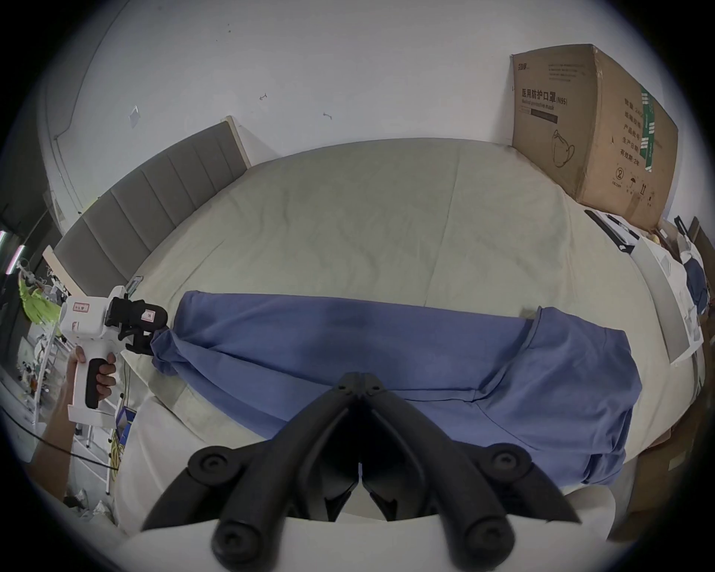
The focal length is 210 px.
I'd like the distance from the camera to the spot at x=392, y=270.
28.1 centimeters
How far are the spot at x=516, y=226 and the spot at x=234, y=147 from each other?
139.3 centimeters
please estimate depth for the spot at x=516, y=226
30.3 centimeters
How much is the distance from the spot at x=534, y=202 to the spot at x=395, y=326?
45.4 centimeters
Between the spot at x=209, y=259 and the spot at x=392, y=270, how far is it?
40.3 centimeters
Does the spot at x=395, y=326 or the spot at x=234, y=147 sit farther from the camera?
the spot at x=234, y=147
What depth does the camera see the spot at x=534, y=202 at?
34.7 centimeters
